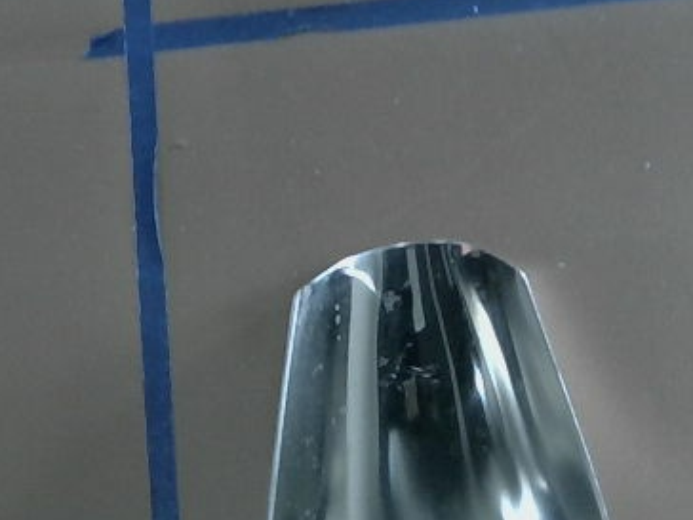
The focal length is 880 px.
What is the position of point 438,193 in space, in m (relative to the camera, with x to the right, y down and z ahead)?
(0.030, -0.022, 0.284)

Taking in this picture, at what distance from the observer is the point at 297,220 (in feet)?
0.959

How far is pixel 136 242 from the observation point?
0.992 feet

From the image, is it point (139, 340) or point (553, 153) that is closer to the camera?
point (553, 153)

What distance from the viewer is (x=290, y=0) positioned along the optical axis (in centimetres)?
29.2

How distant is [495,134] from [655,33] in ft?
0.194

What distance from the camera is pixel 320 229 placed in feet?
0.955

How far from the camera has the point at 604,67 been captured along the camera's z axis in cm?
27.4

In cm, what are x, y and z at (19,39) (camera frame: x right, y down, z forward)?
(-11.3, -7.7, 30.9)

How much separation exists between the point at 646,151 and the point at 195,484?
183mm

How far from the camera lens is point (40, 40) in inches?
12.10

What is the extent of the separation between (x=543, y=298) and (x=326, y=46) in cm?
10.9

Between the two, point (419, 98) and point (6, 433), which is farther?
point (6, 433)

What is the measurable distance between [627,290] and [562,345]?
1.05 inches

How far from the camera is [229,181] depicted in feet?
0.972

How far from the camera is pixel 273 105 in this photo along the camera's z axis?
0.293 metres

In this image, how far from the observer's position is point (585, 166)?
0.276 meters

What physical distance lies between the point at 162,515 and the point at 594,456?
0.144 metres

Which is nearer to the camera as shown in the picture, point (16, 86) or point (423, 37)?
point (423, 37)

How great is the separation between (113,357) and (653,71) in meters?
0.201

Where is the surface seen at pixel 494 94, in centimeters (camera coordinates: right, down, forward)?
(4.8, -5.3, 28.0)
